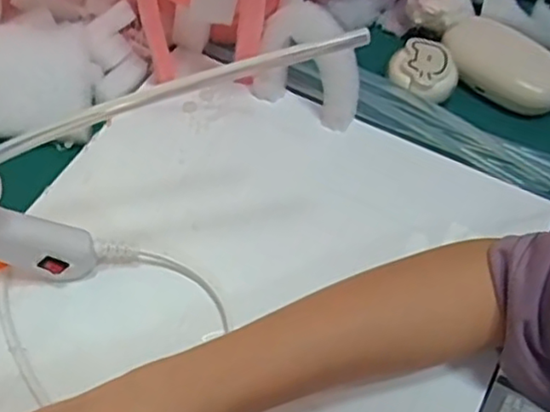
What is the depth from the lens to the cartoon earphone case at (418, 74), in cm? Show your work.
Opposite edges: (394, 53), (456, 87)
Physical span parallel to the image plane: about 5.2 cm
Span in pixels = sqrt((456 - 394)^2 + (87 - 53)^2) = 71 px
Focal length: about 650 px
Depth = focal length * physical span / span in pixels = 650 * 5.2 / 71 = 47.6 cm
